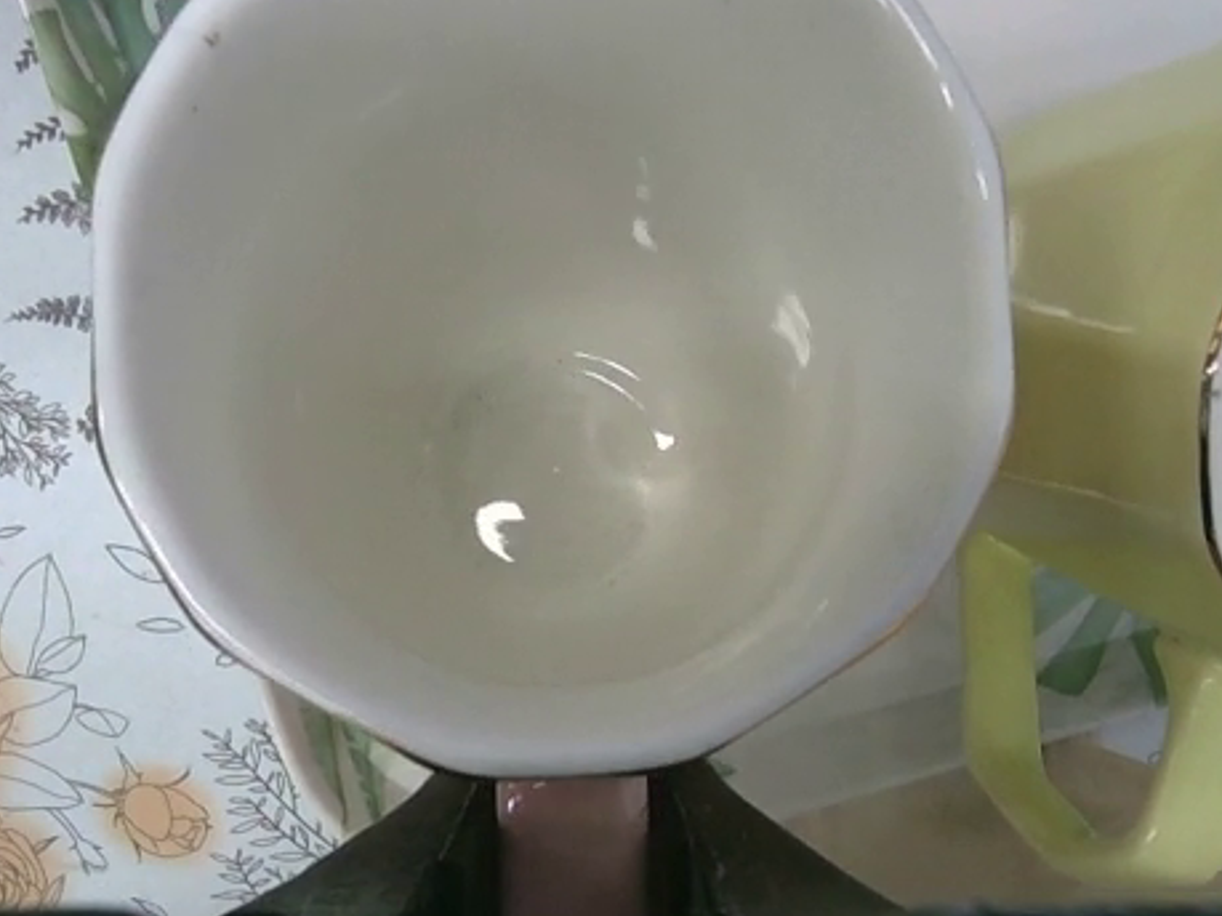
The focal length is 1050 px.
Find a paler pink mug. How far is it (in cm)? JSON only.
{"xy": [549, 358], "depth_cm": 12.9}
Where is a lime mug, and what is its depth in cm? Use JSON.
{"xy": [1159, 461], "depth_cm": 11.1}
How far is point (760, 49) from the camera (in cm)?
10.2
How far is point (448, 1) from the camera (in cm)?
9.7
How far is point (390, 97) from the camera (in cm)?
10.3
